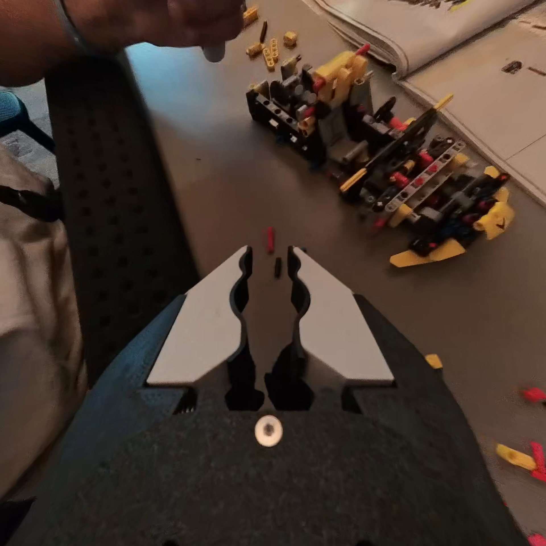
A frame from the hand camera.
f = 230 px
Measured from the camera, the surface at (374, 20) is 9.9 inches away.
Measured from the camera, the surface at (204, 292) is 3.8 inches away.
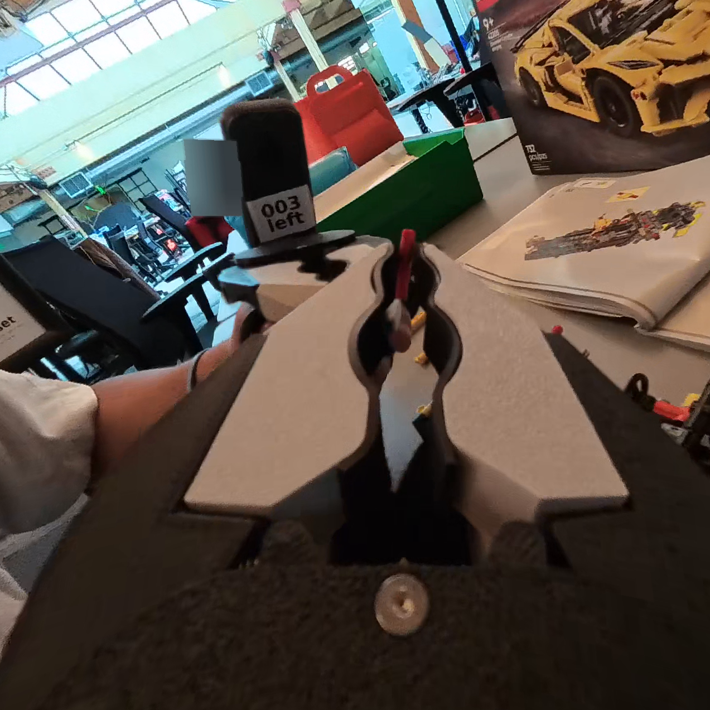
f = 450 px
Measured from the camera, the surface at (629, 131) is 15.6 inches away.
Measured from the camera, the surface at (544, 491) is 2.6 inches away.
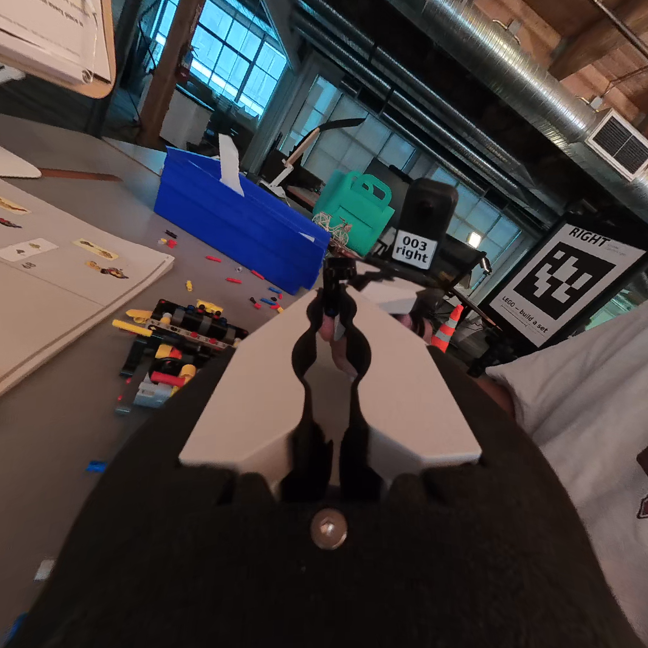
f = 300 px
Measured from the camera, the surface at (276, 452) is 2.7 inches away.
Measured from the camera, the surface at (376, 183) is 52.1 inches away.
